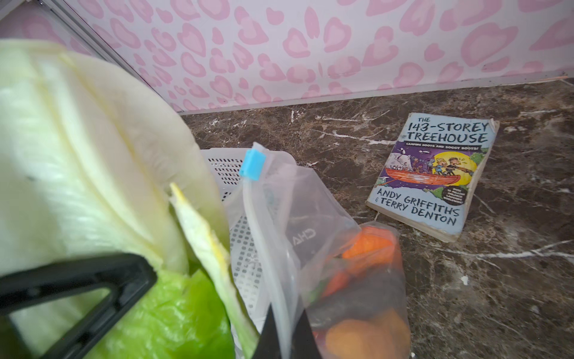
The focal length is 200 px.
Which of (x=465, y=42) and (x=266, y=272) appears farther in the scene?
(x=465, y=42)

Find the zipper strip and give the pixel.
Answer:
[264, 248]

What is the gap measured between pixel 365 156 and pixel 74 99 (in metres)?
0.416

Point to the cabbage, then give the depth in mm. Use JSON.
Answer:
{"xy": [78, 156], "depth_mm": 65}

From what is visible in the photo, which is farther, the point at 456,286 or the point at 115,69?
the point at 456,286

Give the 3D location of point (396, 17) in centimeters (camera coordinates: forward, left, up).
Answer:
(36.6, -20.2, 27.7)

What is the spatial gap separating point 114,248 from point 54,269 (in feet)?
0.054

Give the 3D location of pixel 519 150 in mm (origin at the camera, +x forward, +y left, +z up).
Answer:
(324, -377, 46)

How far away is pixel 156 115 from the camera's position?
90 mm

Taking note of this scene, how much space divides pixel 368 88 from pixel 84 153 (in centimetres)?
54.9

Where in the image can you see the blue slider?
[253,164]

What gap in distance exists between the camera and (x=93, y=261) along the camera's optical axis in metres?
0.076

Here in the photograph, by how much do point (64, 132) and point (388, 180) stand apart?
0.382 metres

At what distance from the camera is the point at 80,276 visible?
7.3 cm

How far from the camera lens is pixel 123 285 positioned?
8.2 cm

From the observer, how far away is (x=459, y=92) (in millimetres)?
400

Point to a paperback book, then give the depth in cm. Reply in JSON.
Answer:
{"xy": [435, 177], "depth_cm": 32.3}

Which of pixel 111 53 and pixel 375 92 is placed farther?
pixel 111 53

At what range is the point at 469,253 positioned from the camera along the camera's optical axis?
0.953ft

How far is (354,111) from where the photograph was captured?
46.9cm

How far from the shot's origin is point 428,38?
380mm
